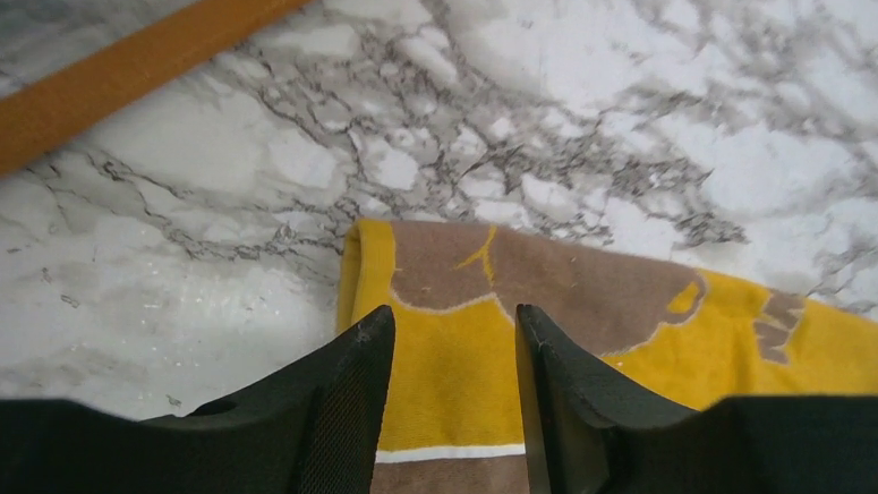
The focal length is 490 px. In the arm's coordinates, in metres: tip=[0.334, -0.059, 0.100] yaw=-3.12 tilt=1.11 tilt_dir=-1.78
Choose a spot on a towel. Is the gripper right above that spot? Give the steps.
Towel: pixel (708, 335)
Going straight down, the gripper lands at: (379, 326)
Gap right in the picture ≈ 0.205 m
Gap up in the picture ≈ -0.004 m
Picture right, in the arm's axes = (cos(yaw), sin(yaw)) = (cos(-3.12), sin(-3.12)) = (-1.000, -0.022)
Picture up, in the arm's axes = (-sin(yaw), cos(yaw)) = (0.022, -1.000)
Move = gap right × picture right + gap up × picture up = 0.205 × (-1.000, -0.022) + (-0.004) × (0.022, -1.000) = (-0.205, -0.001) m
Target = tip + move = (0.334, -0.059) + (-0.205, -0.001) = (0.129, -0.060) m
Distance to move = √((-0.205)² + (-0.001)²) = 0.205 m
Lined up (within 0.02 m)? 0.205 ≥ 0.02, so no
